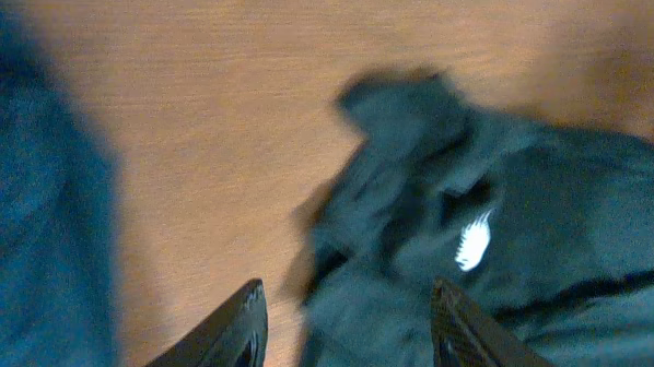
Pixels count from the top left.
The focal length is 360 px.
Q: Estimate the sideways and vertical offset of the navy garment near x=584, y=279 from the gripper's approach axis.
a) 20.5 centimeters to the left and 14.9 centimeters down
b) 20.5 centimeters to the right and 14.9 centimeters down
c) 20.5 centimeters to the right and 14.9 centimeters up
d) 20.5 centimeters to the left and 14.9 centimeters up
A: b
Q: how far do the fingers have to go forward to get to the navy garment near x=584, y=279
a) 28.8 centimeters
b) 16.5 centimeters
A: b
